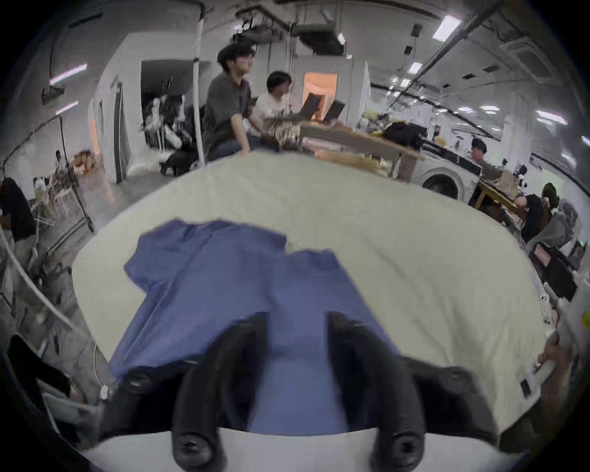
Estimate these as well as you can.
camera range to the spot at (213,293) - 7.8 inches.
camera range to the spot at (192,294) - 7.6 inches.
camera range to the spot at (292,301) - 7.9 inches.
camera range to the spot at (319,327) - 6.9 inches.
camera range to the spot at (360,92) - 156.0 inches.
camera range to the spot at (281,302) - 7.8 inches.
